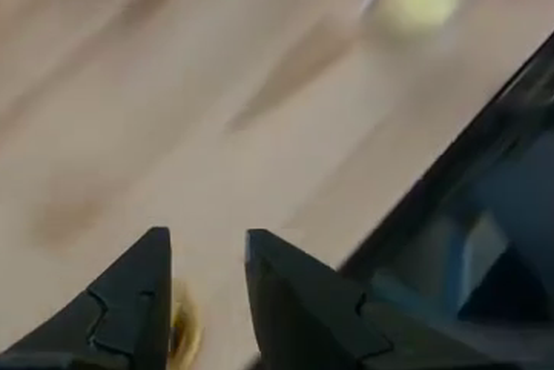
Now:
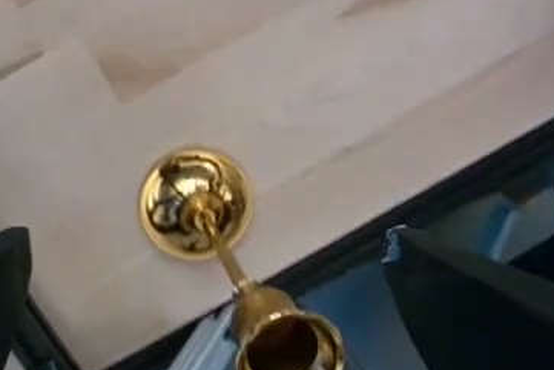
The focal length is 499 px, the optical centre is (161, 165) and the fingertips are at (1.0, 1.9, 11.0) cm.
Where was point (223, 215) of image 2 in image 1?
[173, 342]
